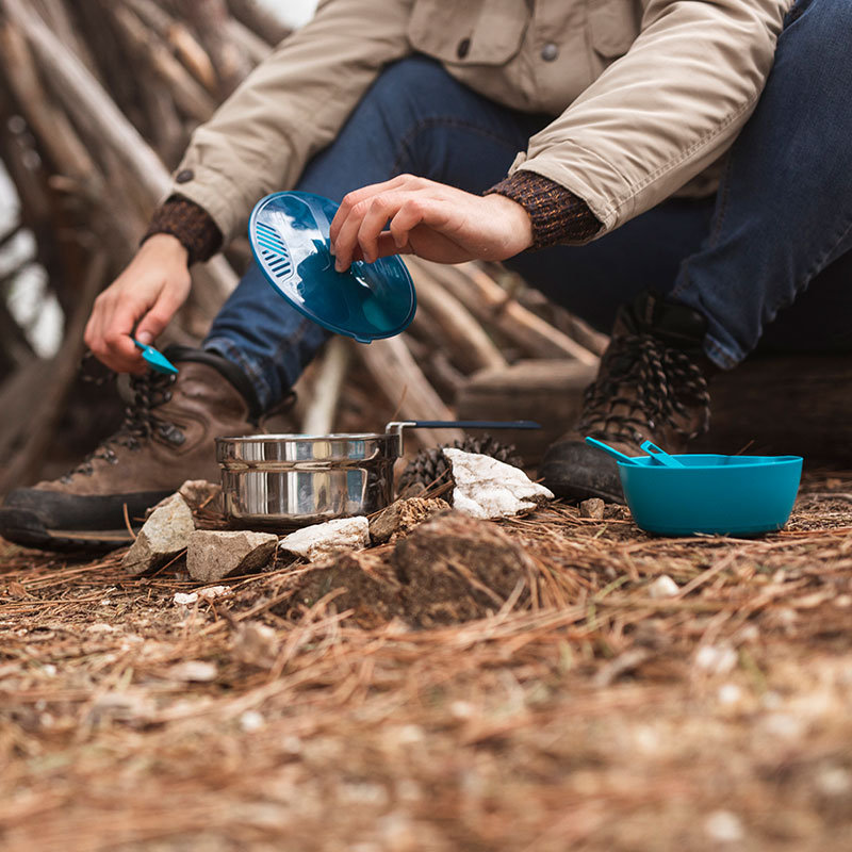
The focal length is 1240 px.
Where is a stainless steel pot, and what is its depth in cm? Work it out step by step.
Pixel: (318, 472)
Edges: (223, 494), (539, 427)
Span in pixels = sqrt((539 - 223)**2 + (494 - 427)**2) = 323 px
True span ~ 27.4 cm
Distance from the camera = focal length * true span / span in pixels = 1240 * 27.4 / 323 = 105.2 cm
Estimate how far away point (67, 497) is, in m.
1.133
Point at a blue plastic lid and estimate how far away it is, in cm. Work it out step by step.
Pixel: (316, 275)
Edges: (252, 211), (402, 330)
Span in pixels = sqrt((402 - 252)**2 + (330 - 211)**2) = 191 px
True span ~ 16.8 cm
Distance from the camera = focal length * true span / span in pixels = 1240 * 16.8 / 191 = 109.1 cm
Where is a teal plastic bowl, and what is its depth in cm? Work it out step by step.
Pixel: (711, 493)
Edges: (624, 495), (797, 491)
Span in pixels = sqrt((797 - 624)**2 + (495 - 491)**2) = 173 px
True span ~ 13.1 cm
Distance from the camera = focal length * true span / span in pixels = 1240 * 13.1 / 173 = 93.9 cm
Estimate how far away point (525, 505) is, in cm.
103.1
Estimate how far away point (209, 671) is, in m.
0.793
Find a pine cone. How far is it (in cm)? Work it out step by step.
Pixel: (441, 468)
Edges: (399, 478), (512, 445)
Span in pixels = sqrt((512 - 399)**2 + (478 - 445)**2) = 118 px
True span ~ 10.8 cm
Distance from the camera = focal length * true span / span in pixels = 1240 * 10.8 / 118 = 113.5 cm
